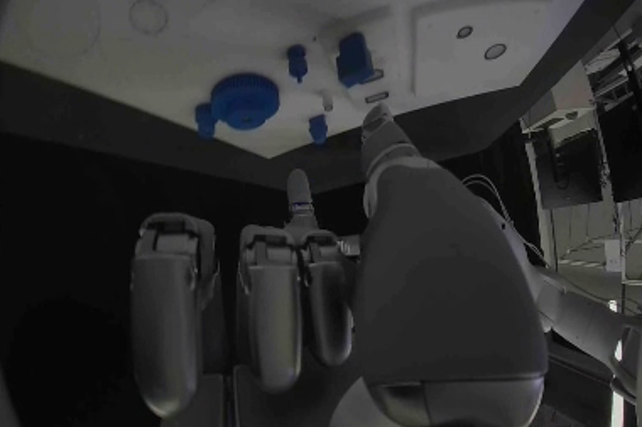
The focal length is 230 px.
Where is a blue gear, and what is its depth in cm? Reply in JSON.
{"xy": [240, 100], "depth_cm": 16.7}
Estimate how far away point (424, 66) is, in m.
0.19
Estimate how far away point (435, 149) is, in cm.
50.8
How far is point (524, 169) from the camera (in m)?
1.24
